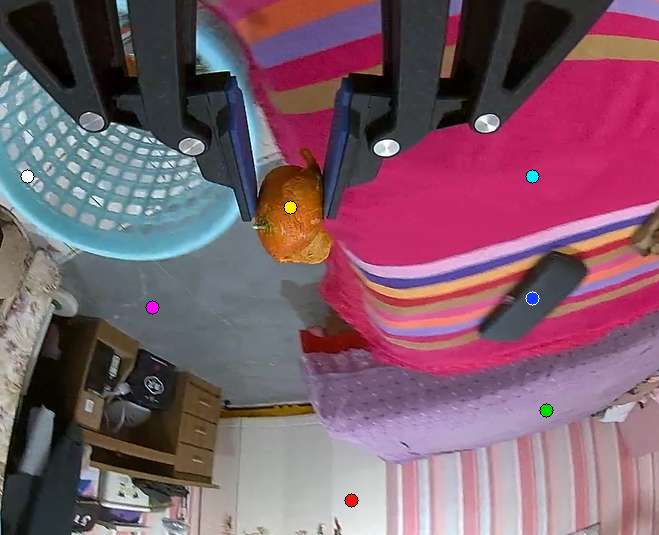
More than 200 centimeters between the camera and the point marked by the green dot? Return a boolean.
false
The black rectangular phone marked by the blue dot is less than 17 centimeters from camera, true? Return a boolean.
false
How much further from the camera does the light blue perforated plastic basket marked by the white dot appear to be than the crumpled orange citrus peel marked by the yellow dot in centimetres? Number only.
9.7
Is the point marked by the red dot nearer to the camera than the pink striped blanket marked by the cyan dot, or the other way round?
pink striped blanket marked by the cyan dot
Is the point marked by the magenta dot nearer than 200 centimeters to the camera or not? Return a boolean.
true
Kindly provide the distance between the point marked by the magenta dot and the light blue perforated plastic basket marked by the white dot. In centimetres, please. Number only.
122.3
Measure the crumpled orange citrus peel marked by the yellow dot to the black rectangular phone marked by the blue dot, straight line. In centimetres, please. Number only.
32.5
